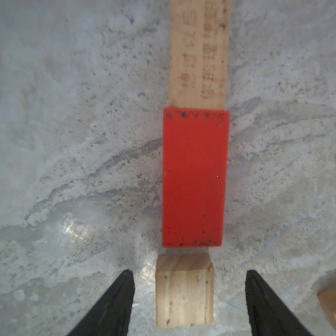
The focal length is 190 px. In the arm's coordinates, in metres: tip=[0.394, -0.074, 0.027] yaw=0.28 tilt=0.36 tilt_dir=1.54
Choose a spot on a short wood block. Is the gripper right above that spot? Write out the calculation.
Short wood block: pixel (185, 293)
Where the gripper would land: (191, 277)
Gap right in the picture ≈ -0.003 m
Gap up in the picture ≈ -0.005 m
Picture right, in the arm's axes = (cos(yaw), sin(yaw)) = (cos(0.28), sin(0.28)) = (0.961, 0.276)
Picture up, in the arm's axes = (-sin(yaw), cos(yaw)) = (-0.276, 0.961)
Move = gap right · picture right + gap up · picture up = -0.003 · (0.961, 0.276) + (-0.005) · (-0.276, 0.961) = (-0.002, -0.006) m
Target = tip + move = (0.394, -0.074) + (-0.002, -0.006) = (0.392, -0.080) m
Length of the move = √((-0.002)² + (-0.006)²) = 0.006 m
Lined up (within 0.02 m)? 0.006 < 0.02, so yes
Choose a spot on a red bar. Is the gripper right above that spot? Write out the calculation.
Red bar: pixel (193, 177)
Where the gripper would land: (191, 277)
Gap right in the picture ≈ 0.001 m
Gap up in the picture ≈ 0.050 m
Picture right, in the arm's axes = (cos(yaw), sin(yaw)) = (cos(0.28), sin(0.28)) = (0.961, 0.276)
Picture up, in the arm's axes = (-sin(yaw), cos(yaw)) = (-0.276, 0.961)
Move = gap right · picture right + gap up · picture up = 0.001 · (0.961, 0.276) + 0.050 · (-0.276, 0.961) = (-0.013, 0.048) m
Target = tip + move = (0.394, -0.074) + (-0.013, 0.048) = (0.381, -0.026) m
Length of the move = √((-0.013)² + 0.048²) = 0.050 m
Lined up (within 0.02 m)? 0.050 ≥ 0.02, so no
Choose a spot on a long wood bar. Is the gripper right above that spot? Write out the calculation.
Long wood bar: pixel (199, 52)
Where the gripper would land: (191, 277)
Gap right in the picture ≈ 0.003 m
Gap up in the picture ≈ 0.098 m
Picture right, in the arm's axes = (cos(yaw), sin(yaw)) = (cos(0.28), sin(0.28)) = (0.961, 0.276)
Picture up, in the arm's axes = (-sin(yaw), cos(yaw)) = (-0.276, 0.961)
Move = gap right · picture right + gap up · picture up = 0.003 · (0.961, 0.276) + 0.098 · (-0.276, 0.961) = (-0.024, 0.095) m
Target = tip + move = (0.394, -0.074) + (-0.024, 0.095) = (0.370, 0.021) m
Length of the move = √((-0.024)² + 0.095²) = 0.098 m
Lined up (within 0.02 m)? 0.098 ≥ 0.02, so no
